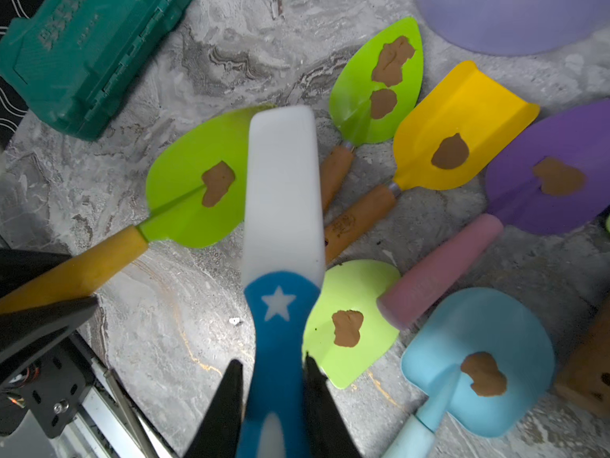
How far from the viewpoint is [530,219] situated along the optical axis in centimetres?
21.7

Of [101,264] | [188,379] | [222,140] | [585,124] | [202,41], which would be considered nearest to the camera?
[101,264]

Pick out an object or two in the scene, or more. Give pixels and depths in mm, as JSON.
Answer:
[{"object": "soil", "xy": [217, 182], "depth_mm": 166}, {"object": "white brush", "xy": [283, 189], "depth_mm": 116}]

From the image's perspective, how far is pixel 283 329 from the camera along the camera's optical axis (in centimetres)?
8.9

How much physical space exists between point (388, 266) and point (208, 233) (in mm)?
140

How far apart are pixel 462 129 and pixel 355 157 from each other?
83 mm

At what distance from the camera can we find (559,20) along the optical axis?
0.204m

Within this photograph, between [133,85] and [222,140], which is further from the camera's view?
[133,85]

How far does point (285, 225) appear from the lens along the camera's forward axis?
0.359 ft

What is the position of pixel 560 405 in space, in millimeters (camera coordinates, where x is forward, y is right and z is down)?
(199, 165, 107)

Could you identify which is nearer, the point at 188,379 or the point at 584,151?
the point at 584,151

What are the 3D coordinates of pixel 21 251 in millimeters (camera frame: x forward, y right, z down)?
(111, -136, 10)

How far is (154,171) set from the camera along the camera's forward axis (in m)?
0.164

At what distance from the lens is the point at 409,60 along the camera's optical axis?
24.2 cm

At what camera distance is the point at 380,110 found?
0.249m

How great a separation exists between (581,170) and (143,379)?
39.7 cm

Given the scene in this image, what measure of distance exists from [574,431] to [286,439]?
226 mm

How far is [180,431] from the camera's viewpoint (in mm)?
234
